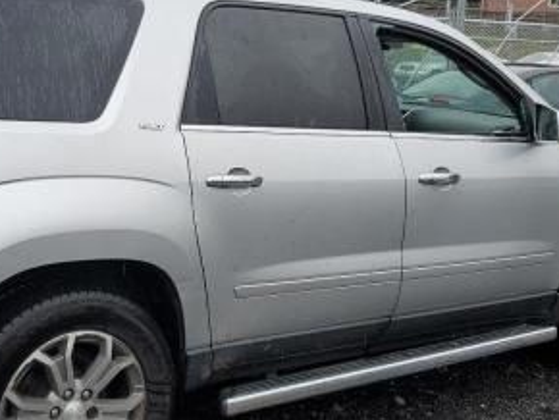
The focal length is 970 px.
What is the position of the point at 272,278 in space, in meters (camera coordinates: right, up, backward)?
(-0.03, -0.24, -3.44)

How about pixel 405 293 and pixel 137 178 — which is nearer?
pixel 137 178

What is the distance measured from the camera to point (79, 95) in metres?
3.04

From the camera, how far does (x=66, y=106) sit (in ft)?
9.81

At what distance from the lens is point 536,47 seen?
733 inches

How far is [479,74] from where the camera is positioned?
14.5ft

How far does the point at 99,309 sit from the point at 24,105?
0.67 m

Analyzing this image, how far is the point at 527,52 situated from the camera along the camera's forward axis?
720 inches

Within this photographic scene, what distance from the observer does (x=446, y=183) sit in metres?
4.00

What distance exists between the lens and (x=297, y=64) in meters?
3.67

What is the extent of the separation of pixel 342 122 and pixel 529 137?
1.13 metres

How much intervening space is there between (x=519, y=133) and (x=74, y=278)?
2.30 meters

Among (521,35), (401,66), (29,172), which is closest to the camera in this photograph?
(29,172)

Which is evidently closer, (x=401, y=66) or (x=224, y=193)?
(x=224, y=193)

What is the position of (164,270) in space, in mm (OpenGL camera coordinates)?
(-375, -198, -3141)

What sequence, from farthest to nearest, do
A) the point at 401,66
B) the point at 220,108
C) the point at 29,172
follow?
the point at 401,66
the point at 220,108
the point at 29,172

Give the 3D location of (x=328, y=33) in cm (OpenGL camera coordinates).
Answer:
(19, 69, -383)

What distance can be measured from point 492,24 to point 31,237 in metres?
14.7

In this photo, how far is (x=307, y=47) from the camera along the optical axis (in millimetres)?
3728

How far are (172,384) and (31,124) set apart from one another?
1.00 meters

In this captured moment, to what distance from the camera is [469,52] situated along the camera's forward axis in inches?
172

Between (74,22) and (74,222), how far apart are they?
698 mm

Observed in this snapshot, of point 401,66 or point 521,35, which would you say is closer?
point 401,66
